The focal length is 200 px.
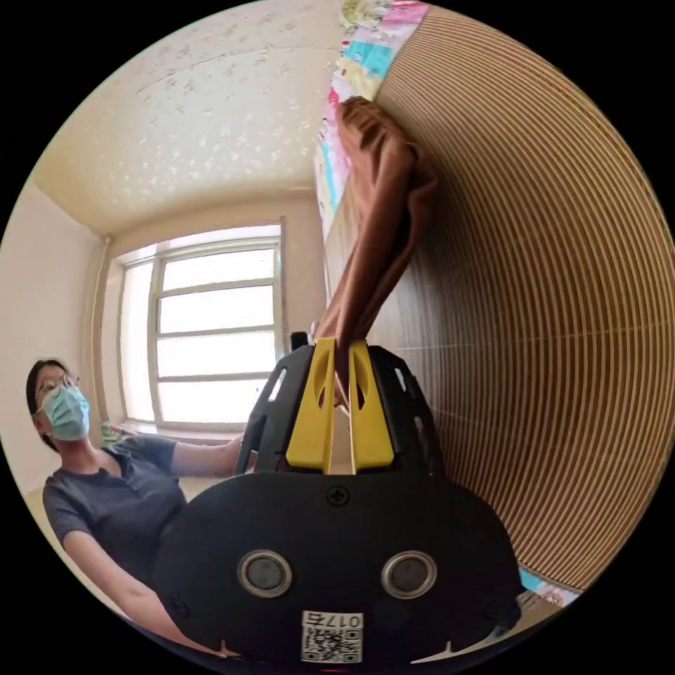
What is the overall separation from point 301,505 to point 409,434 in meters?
0.045

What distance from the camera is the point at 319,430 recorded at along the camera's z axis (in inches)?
2.71

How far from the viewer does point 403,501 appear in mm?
42

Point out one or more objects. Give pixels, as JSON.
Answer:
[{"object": "matching label", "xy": [333, 637]}]

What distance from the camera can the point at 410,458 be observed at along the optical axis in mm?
58

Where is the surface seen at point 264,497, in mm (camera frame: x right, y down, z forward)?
(-20, 41, 42)

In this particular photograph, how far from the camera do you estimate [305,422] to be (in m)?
0.071

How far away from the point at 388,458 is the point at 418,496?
0.018 metres

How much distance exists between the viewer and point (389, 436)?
0.066 meters

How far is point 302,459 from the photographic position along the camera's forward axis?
0.194 ft

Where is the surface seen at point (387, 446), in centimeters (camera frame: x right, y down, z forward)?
(1.8, 3.5, 6.3)

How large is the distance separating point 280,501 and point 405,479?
1.40 inches

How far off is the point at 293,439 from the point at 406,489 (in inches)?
1.62

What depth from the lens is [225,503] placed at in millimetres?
39

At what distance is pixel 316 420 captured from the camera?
0.072m
